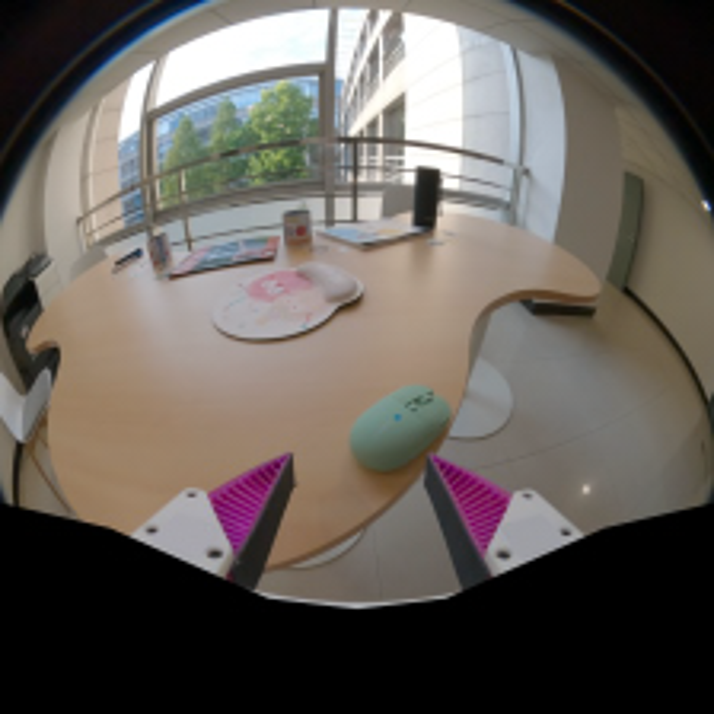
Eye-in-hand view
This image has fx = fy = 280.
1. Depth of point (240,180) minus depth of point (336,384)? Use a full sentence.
Along the depth axis, point (240,180) lies beyond point (336,384) by 1.339 meters.
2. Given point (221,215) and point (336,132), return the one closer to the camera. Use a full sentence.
Between point (221,215) and point (336,132), the lens is nearest to point (336,132).
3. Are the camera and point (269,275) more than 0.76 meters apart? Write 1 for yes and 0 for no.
0
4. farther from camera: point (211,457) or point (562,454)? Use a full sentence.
Between point (211,457) and point (562,454), the more distant from the lens is point (562,454).
